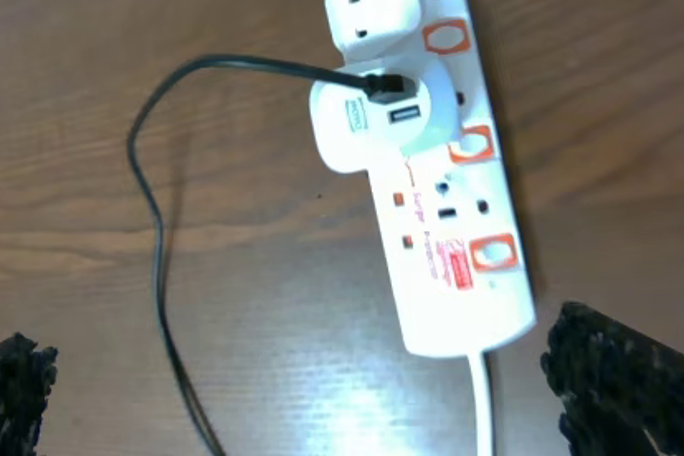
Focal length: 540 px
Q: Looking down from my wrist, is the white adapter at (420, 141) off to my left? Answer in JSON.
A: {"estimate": false}
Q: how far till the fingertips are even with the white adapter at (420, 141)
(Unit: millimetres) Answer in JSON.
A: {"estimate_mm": 153}
